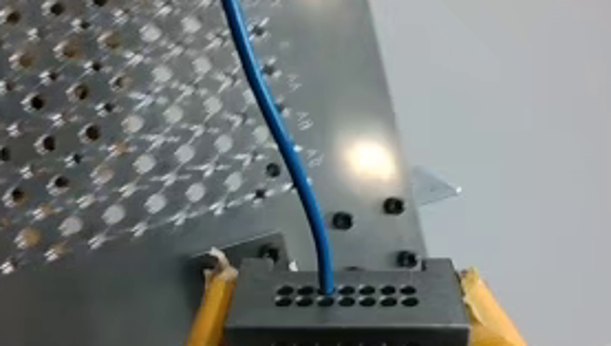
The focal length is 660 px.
**The spot at pixel x=228, y=146 — depth?**
0.338 m

**Is the spot at pixel x=181, y=113 in excess of 0.7 m from the lens? Return a boolean.**
false

**Now determine: the spot at pixel x=426, y=117 or the spot at pixel x=219, y=192, which is farther from the camera?**
the spot at pixel x=426, y=117

**How much extra depth does the spot at pixel x=497, y=115 have over the spot at pixel x=245, y=9?**
0.063 m

